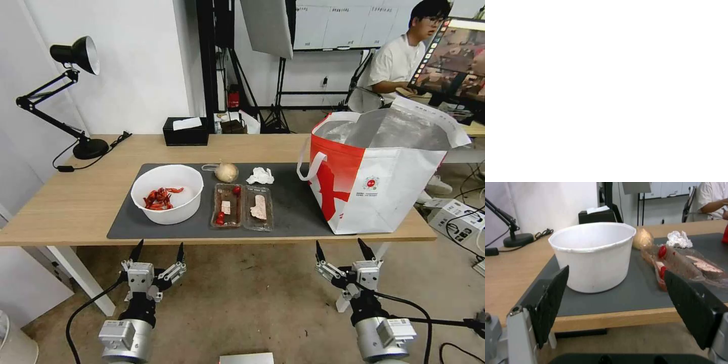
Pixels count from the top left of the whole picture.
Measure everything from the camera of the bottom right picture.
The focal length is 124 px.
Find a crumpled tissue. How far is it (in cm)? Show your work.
Location: (679, 239)
Endpoints: (668, 239), (690, 239)
Apparent size = 690 - 668 = 22 px
Physical size ~ 8.2 cm
Distance = focal length * physical size / apparent size = 124 * 8.2 / 22 = 46.2 cm
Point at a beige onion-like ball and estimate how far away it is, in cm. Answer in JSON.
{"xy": [642, 238], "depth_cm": 45.9}
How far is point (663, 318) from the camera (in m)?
0.255
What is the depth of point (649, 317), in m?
0.251
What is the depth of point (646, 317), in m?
0.250
